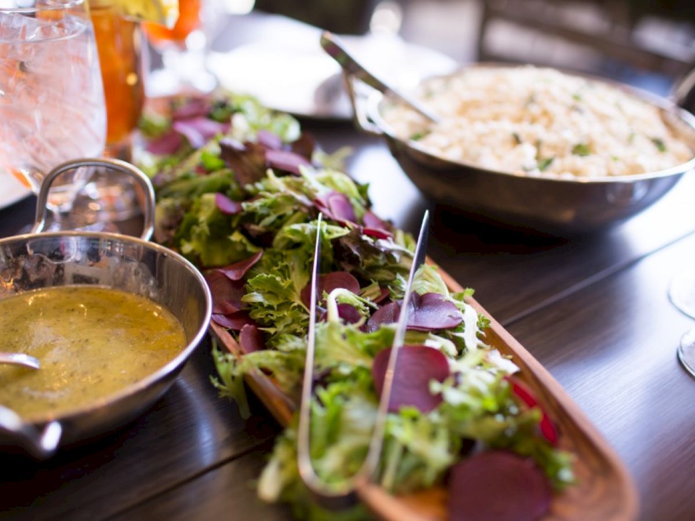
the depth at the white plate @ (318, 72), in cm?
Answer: That's 104.2 cm.
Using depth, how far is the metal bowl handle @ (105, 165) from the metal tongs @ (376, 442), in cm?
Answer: 27.8 cm
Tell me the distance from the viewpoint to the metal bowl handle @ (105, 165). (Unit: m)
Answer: 0.607 m.
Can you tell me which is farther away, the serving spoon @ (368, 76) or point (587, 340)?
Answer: Looks like the serving spoon @ (368, 76).
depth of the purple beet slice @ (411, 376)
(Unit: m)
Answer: Somewhere near 0.496 m.
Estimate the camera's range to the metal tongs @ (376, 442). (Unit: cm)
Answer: Its depth is about 44.2 cm.
